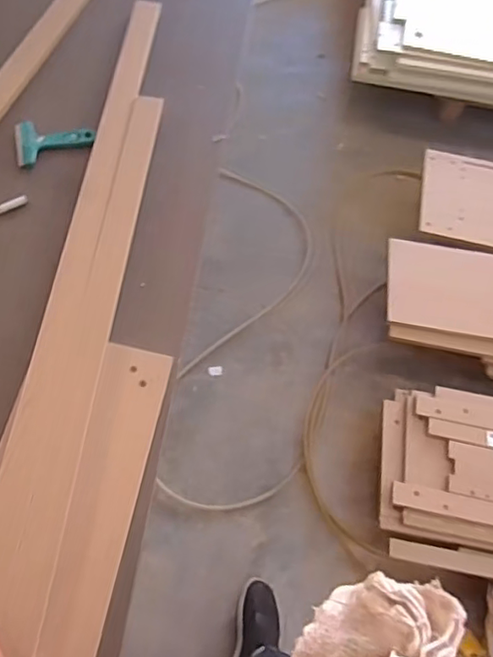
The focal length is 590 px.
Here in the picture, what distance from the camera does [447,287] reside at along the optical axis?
1.557m

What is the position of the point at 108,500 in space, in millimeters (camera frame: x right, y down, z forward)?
(-181, 225, 740)

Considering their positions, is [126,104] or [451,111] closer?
[126,104]

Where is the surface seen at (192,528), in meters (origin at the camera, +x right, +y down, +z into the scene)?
(-0.132, 0.469, 1.360)

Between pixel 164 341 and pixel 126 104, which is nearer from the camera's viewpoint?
pixel 164 341

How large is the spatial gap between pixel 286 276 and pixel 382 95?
81.5cm

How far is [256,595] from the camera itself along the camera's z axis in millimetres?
1275

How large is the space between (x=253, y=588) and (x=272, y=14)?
1.734 m

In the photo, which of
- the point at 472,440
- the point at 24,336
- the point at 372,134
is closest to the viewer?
the point at 24,336

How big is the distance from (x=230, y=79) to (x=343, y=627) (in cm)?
95.6

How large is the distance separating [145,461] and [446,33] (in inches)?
63.93

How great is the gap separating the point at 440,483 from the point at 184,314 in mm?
762

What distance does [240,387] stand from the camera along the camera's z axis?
1516 mm

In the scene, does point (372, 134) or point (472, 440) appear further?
point (372, 134)

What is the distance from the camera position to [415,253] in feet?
5.069

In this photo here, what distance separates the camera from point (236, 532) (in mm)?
1368

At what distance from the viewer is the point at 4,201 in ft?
3.034

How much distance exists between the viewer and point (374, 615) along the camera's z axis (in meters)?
0.583

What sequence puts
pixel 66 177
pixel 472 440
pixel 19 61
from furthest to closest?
pixel 472 440 → pixel 19 61 → pixel 66 177

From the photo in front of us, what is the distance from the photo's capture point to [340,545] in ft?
4.456

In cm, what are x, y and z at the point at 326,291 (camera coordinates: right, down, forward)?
(21.1, -10.0, 168.6)

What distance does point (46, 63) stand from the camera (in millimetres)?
1118

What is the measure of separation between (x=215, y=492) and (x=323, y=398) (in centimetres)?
36.7
